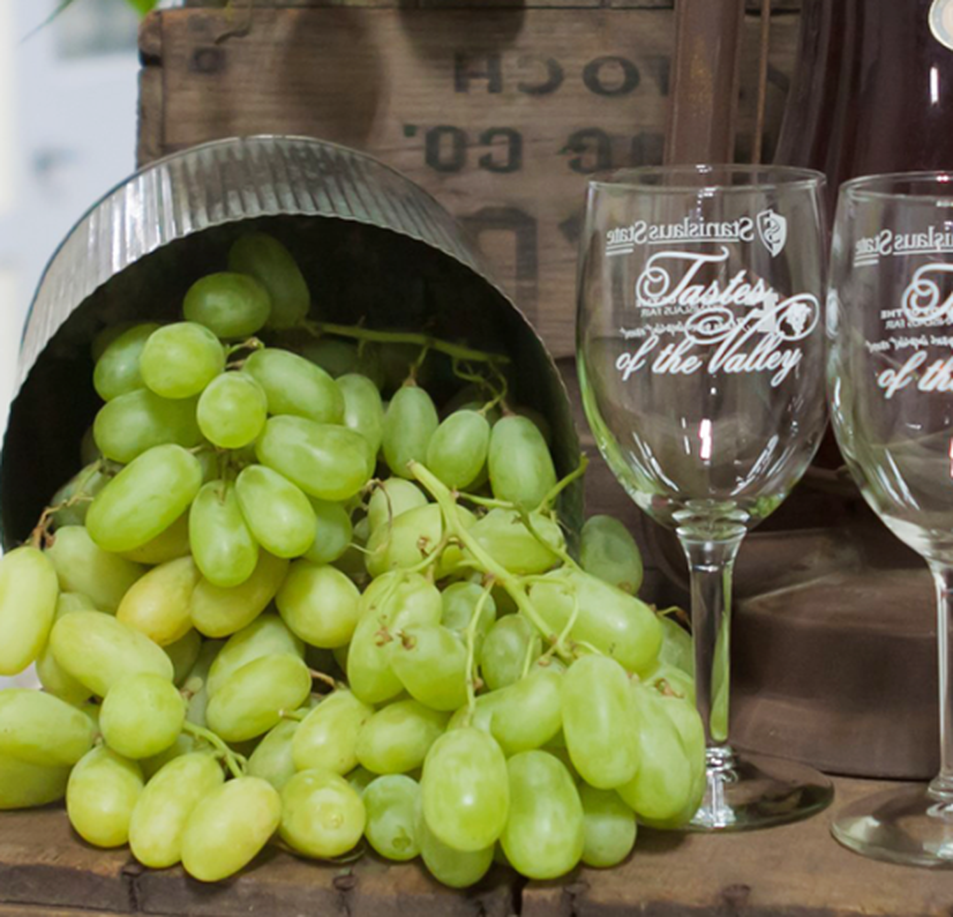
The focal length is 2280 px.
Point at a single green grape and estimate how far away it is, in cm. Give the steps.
Location: (542, 817)
Opposite edges: (537, 752), (547, 877)
Size in pixels = √((547 - 537)² + (877 - 752)²) = 125 px
True size ≈ 2.8 cm
Distance = focal length · true size / size in pixels = 2280 · 2.8 / 125 = 51.1 cm
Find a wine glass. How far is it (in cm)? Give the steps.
Location: (710, 399)
Opposite edges: (689, 166), (742, 827)
Size in pixels = √((742 - 689)² + (827 - 166)²) = 663 px
True size ≈ 15.9 cm
Distance = focal length · true size / size in pixels = 2280 · 15.9 / 663 = 54.7 cm
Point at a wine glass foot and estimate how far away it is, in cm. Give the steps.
Location: (757, 792)
Opposite edges: (705, 797), (832, 787)
Size in pixels = √((832 - 705)² + (797 - 787)²) = 127 px
True size ≈ 3.2 cm
Distance = focal length · true size / size in pixels = 2280 · 3.2 / 127 = 57.4 cm
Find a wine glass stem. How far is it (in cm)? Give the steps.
Location: (712, 635)
Opposite edges: (708, 538), (715, 766)
Size in pixels = √((715 - 708)² + (766 - 538)²) = 228 px
True size ≈ 5.7 cm
Distance = focal length · true size / size in pixels = 2280 · 5.7 / 228 = 57.0 cm
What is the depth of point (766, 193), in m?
0.537
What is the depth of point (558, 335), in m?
0.770
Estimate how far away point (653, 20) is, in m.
0.756
